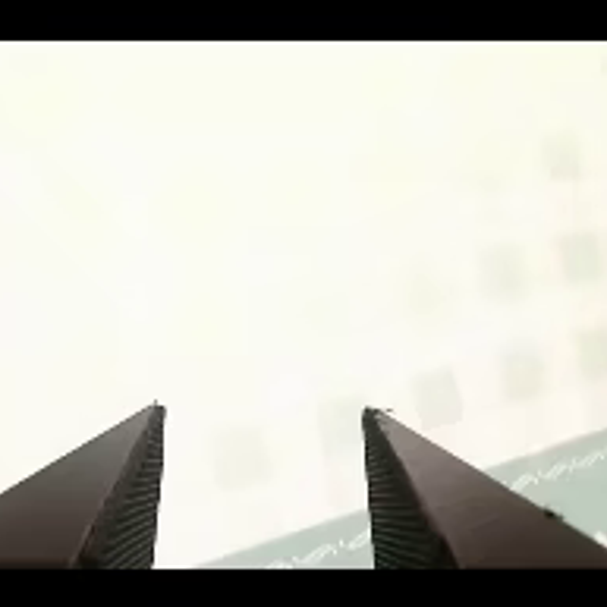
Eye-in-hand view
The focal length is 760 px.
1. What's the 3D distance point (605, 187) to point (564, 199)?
The distance of point (605, 187) from point (564, 199) is about 0.044 metres.
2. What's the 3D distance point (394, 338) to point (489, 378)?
The distance of point (394, 338) from point (489, 378) is about 0.085 metres.
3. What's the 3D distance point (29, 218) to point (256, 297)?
The distance of point (29, 218) from point (256, 297) is about 0.147 metres.
